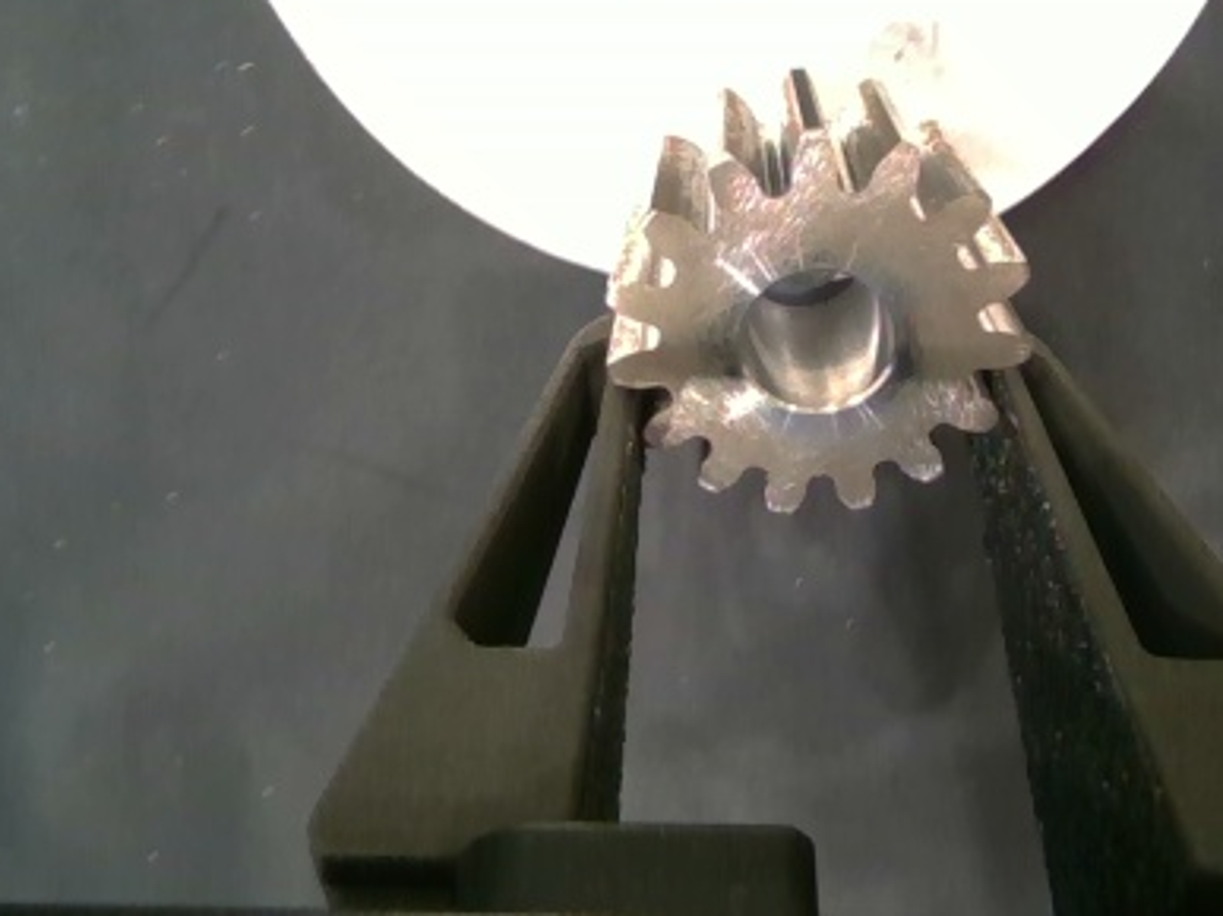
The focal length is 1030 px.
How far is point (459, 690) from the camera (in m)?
0.073
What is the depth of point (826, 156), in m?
0.098
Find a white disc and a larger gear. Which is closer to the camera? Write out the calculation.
White disc: pixel (510, 42), depth ~ 14.2 cm
Larger gear: pixel (820, 276), depth ~ 10.4 cm
Compare the depths: 10.4 < 14.2
Answer: larger gear
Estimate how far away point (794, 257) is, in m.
0.098
